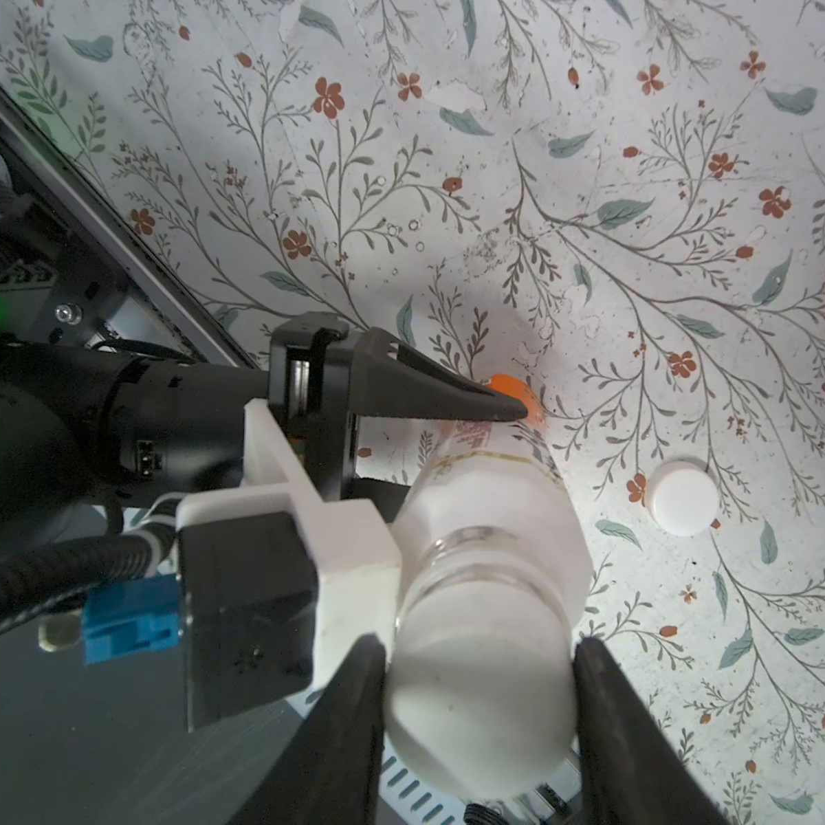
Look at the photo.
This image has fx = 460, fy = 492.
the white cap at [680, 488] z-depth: 10.5 inches.
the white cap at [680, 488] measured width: 1.5 inches.
